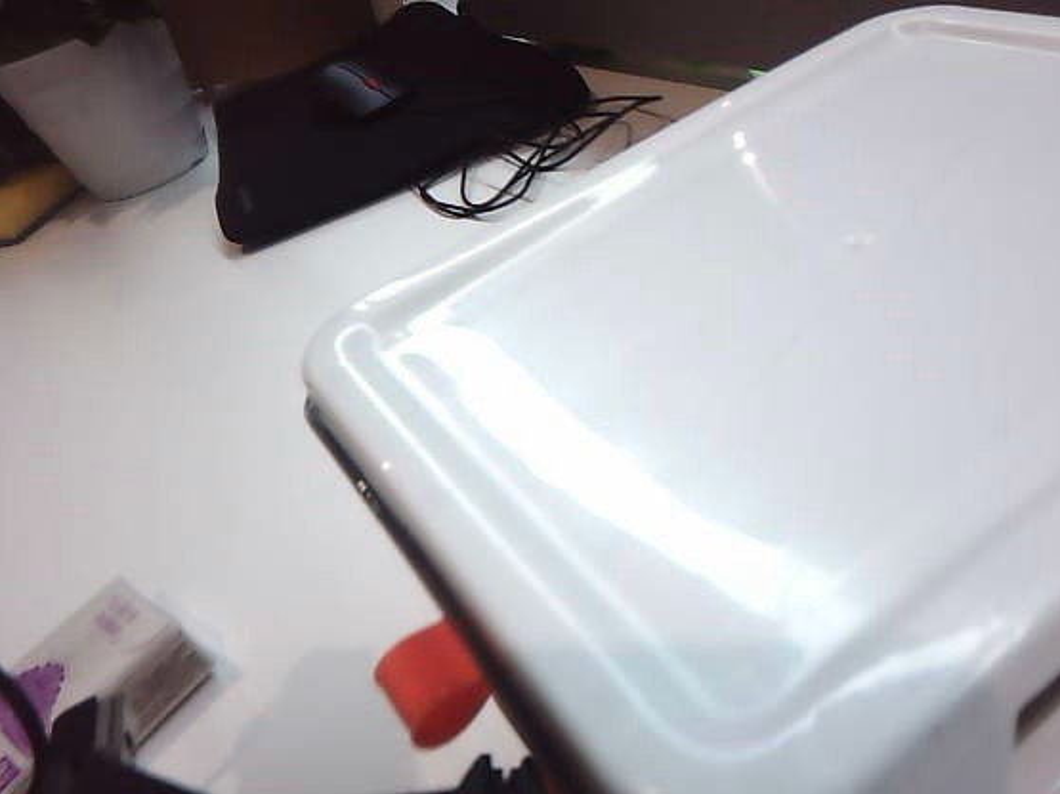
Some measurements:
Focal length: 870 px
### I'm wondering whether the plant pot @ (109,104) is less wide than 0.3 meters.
Yes.

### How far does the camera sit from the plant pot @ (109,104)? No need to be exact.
0.75 meters.

